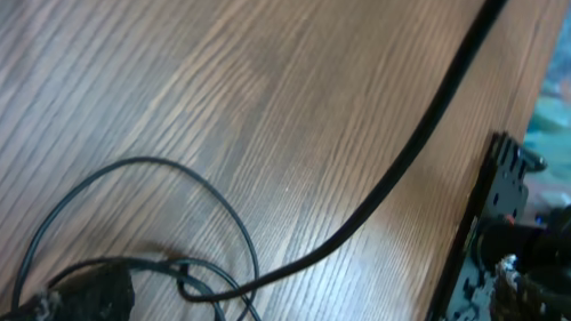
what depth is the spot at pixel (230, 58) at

341 mm

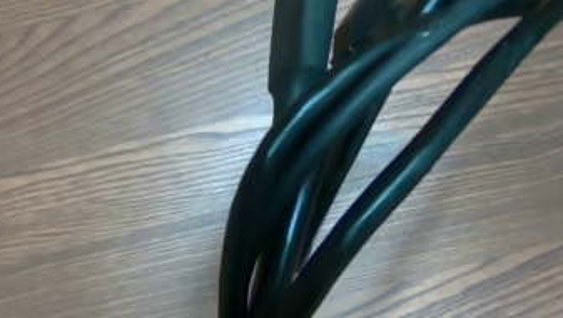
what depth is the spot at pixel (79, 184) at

443 mm

